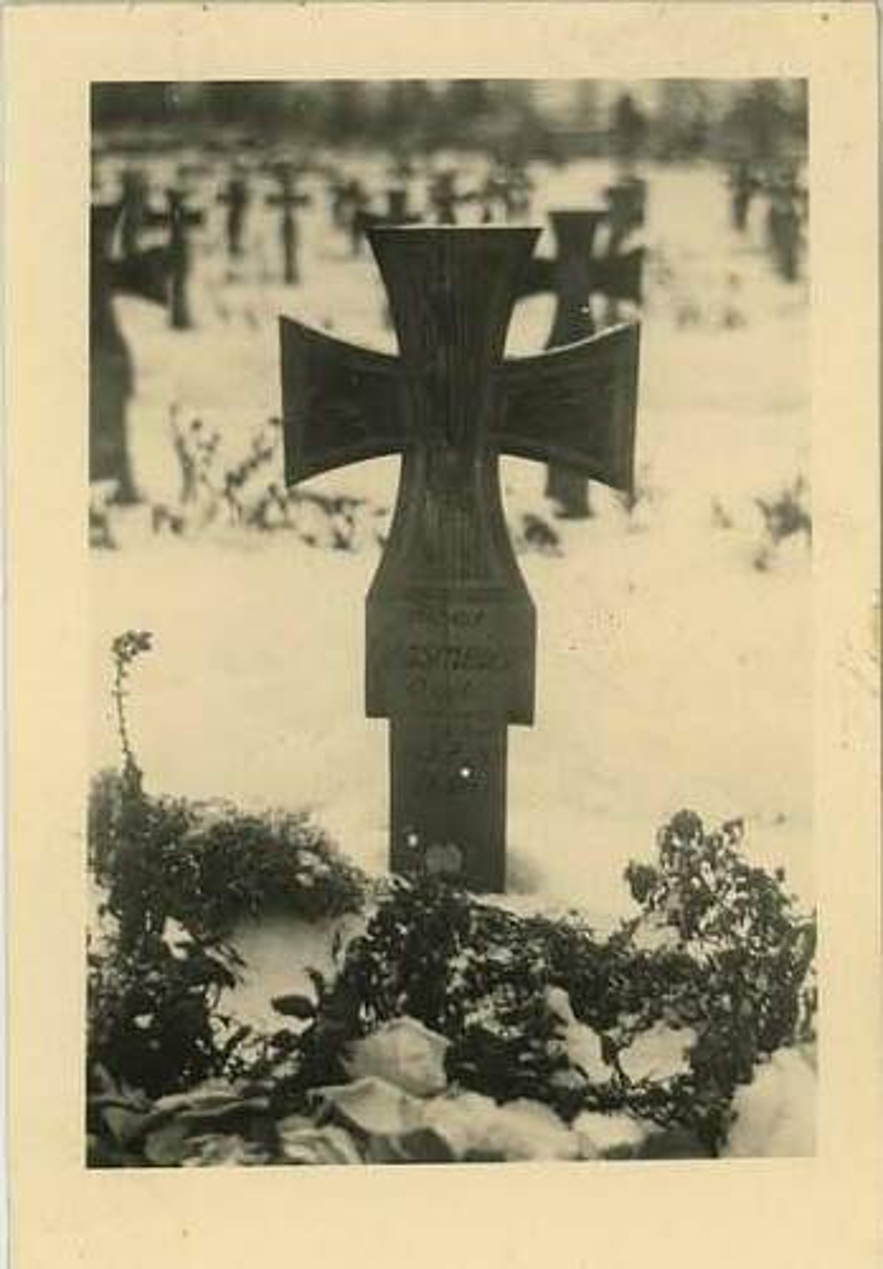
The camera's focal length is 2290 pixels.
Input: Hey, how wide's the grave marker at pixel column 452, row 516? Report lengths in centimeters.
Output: 49.5
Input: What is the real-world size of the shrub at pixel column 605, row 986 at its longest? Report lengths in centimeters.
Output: 73.8
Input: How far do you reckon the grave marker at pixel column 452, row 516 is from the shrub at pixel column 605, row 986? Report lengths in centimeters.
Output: 72.5
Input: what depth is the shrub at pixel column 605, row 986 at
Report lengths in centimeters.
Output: 335.5
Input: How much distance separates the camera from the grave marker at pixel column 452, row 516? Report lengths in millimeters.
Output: 3385
